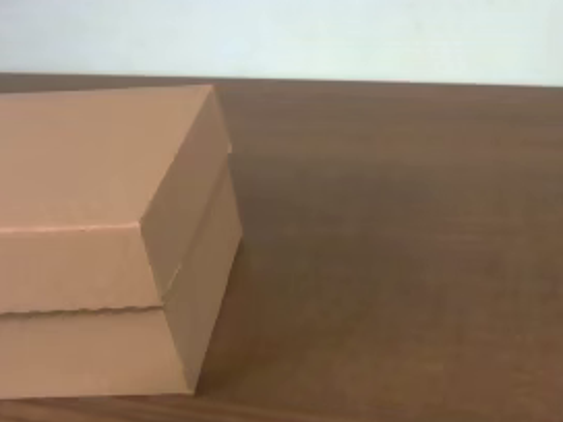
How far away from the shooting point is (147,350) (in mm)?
318

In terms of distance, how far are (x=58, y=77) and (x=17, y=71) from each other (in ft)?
0.170

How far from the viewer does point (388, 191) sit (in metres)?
0.464

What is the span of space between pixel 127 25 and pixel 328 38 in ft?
0.635

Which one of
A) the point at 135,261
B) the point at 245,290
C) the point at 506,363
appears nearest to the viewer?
the point at 135,261

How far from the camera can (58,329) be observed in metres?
0.315

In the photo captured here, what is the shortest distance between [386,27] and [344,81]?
0.064m

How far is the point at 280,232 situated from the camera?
1.433 ft

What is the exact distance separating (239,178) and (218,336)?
0.166 m

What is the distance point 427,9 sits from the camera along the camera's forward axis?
0.578 m

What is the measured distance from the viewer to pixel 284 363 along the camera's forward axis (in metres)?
0.339

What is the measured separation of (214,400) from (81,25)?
47.6 centimetres

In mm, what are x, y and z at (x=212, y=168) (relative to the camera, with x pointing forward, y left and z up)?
(366, 34, 22)

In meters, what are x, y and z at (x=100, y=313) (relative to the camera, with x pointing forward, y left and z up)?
(0.305, 0.076, -0.044)

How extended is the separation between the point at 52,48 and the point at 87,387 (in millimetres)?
465

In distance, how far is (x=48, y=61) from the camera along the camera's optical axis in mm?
725

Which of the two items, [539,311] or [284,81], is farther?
[284,81]

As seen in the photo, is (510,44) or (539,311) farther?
(510,44)

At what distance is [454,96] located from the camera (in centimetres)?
58.1

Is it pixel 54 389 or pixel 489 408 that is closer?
pixel 489 408

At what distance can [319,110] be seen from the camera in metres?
0.586

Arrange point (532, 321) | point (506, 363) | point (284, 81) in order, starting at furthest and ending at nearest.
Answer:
point (284, 81)
point (532, 321)
point (506, 363)

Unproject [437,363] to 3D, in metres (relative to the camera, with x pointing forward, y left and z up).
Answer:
(0.322, -0.077, -0.075)
